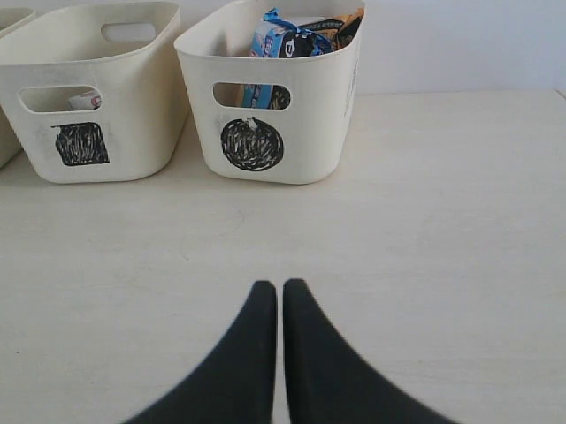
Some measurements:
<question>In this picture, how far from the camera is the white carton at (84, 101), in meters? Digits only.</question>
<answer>0.561</answer>
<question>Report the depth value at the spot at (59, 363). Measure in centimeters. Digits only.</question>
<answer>30.8</answer>
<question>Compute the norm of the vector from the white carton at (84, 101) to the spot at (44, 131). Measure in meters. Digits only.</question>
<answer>0.126</answer>
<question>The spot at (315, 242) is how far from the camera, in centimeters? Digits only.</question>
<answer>39.7</answer>
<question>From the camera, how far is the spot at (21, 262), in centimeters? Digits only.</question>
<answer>39.4</answer>
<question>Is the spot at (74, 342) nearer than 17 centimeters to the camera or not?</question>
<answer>No</answer>
